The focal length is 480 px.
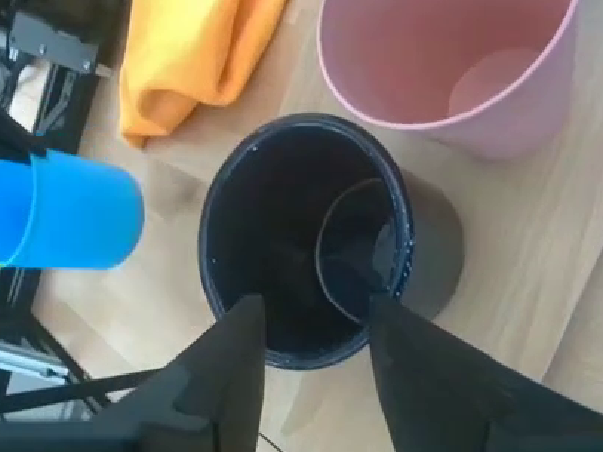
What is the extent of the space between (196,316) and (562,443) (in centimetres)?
37.7

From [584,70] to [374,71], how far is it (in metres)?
0.104

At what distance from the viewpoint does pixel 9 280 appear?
0.556 m

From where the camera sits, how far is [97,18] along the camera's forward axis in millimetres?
500

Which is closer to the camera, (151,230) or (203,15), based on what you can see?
(203,15)

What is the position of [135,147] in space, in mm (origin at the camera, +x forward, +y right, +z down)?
(463, -161, -76)

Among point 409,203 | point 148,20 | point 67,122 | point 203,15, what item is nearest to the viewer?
point 409,203

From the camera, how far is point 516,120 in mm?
169

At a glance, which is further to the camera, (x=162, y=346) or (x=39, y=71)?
(x=39, y=71)

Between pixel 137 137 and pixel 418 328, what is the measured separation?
41.7cm

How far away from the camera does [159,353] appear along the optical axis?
426 mm

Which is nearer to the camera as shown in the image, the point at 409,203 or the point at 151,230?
the point at 409,203

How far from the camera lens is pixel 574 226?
0.723ft

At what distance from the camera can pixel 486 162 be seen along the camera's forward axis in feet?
0.806

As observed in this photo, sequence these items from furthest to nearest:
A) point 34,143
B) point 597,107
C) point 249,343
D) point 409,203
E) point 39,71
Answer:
point 39,71 → point 34,143 → point 597,107 → point 409,203 → point 249,343

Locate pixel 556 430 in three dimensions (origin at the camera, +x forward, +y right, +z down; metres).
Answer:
(0.053, 0.028, 0.022)

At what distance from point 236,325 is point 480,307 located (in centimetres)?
18.6

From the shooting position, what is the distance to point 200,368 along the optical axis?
2.66 inches

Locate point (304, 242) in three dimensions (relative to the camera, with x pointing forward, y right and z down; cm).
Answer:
(27.9, 0.1, 1.0)

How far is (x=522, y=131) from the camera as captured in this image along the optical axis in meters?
0.188

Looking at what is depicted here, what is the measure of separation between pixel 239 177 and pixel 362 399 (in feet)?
0.466

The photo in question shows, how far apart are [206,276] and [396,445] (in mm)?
139

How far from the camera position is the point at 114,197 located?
346mm
